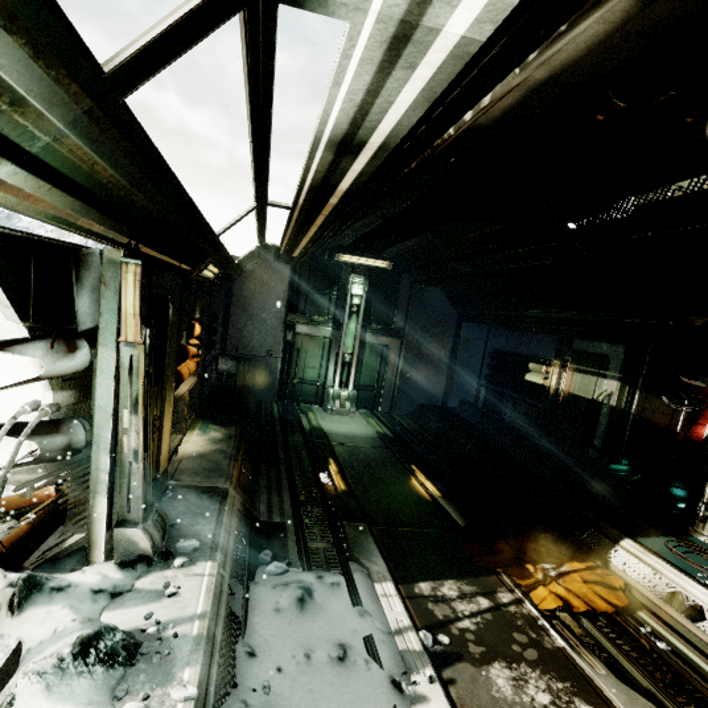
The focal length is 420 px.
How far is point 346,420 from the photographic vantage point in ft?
38.2

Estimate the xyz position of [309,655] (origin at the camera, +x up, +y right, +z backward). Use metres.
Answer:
(-2.50, -0.37, -3.33)

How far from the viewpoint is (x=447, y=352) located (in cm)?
1349

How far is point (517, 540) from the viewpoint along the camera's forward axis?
19.7 ft

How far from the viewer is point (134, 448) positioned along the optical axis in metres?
3.39

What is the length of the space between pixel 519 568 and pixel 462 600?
1112mm

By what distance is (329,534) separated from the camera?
5.46m

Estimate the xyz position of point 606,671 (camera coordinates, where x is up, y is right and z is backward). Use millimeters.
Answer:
(-2917, 2303, -3849)

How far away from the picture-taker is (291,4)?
1.71 meters

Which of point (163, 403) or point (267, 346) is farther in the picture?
point (267, 346)

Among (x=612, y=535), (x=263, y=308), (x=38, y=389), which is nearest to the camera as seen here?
(x=612, y=535)

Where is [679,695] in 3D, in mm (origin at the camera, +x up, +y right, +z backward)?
(-3036, 2872, -3754)

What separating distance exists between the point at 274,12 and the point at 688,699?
5823 millimetres

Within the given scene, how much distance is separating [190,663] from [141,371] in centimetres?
211

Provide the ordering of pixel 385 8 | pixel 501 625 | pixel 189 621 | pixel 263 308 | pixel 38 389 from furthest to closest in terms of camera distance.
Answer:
pixel 263 308
pixel 38 389
pixel 501 625
pixel 189 621
pixel 385 8

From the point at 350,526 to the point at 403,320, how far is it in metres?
8.23

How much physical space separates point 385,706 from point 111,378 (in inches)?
131

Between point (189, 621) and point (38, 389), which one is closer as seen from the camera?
point (189, 621)

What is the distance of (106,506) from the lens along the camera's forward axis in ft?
11.1

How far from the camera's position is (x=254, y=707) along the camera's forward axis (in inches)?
107

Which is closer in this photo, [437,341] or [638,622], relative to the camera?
[638,622]

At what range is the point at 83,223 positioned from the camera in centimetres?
227

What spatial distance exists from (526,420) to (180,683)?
10.6 metres
